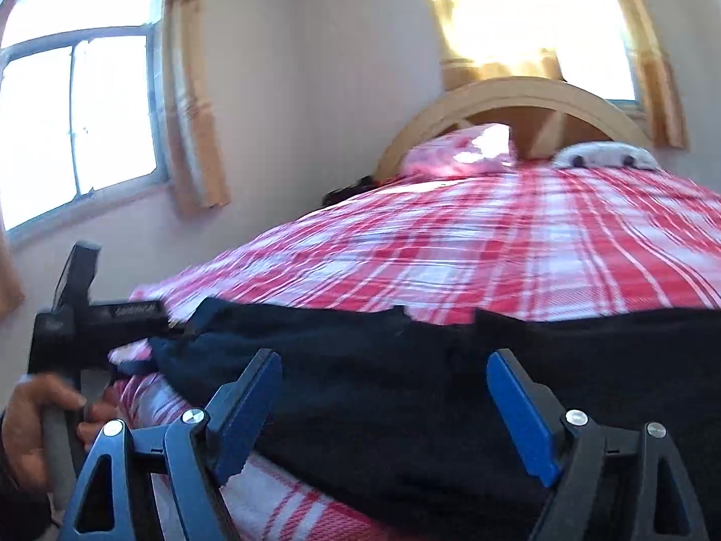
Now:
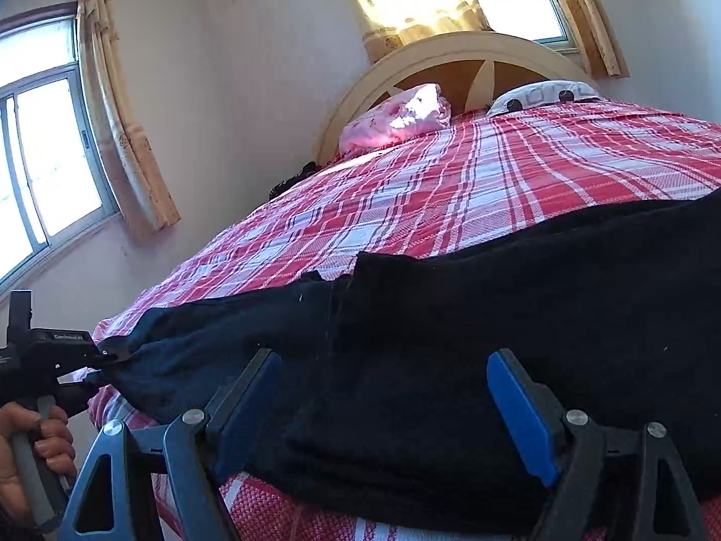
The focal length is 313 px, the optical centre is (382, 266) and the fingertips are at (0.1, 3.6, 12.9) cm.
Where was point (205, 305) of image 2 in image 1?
[276, 310]
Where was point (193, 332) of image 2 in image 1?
[261, 337]
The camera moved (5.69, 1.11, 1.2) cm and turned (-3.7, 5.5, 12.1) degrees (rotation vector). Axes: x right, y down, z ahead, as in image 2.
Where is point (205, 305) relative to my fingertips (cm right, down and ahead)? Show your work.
Match in image 1: (276, 310)
Lens distortion: too large to triangulate
Depth: about 29.1 cm
Right of the camera: about -18.7 cm
Down from the camera: about 4.1 cm
Offset = (right, down, depth) - fingertips = (-18.7, 4.1, 29.1) - (0.1, 3.6, 12.9) = (-18.8, 0.5, 16.2) cm
Between the fingers? no
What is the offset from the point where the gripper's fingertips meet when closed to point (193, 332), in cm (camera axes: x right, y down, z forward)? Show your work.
Match in image 1: (261, 337)
Lens distortion: too large to triangulate
Depth: about 25.2 cm
Right of the camera: about -17.9 cm
Down from the camera: about 6.2 cm
Offset = (right, down, depth) - fingertips = (-17.9, 6.2, 25.2) - (0.1, 3.6, 12.9) = (-18.0, 2.6, 12.3) cm
Between the fingers? no
